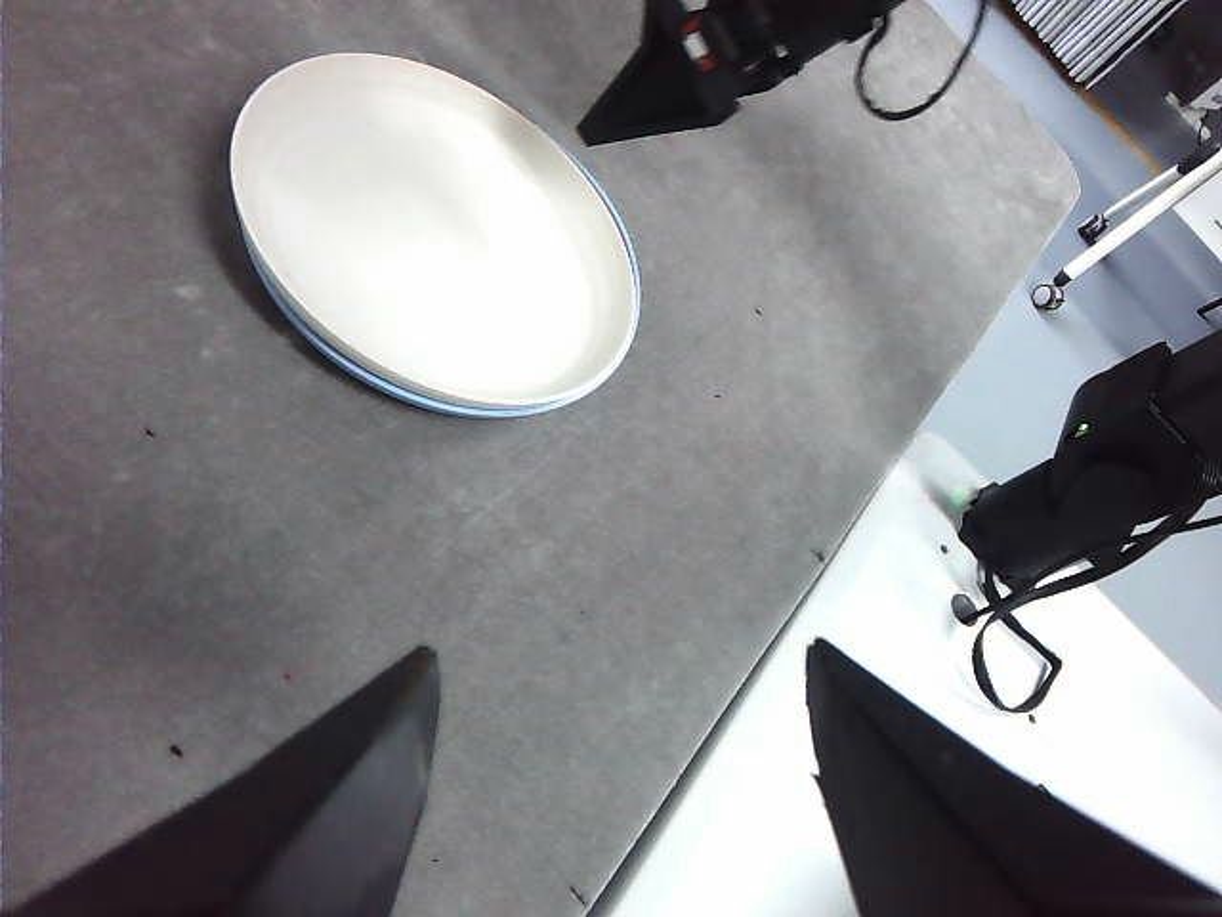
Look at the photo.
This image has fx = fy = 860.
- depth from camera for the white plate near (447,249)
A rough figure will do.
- That's 0.45 m.
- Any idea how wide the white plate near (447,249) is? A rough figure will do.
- About 0.20 m.
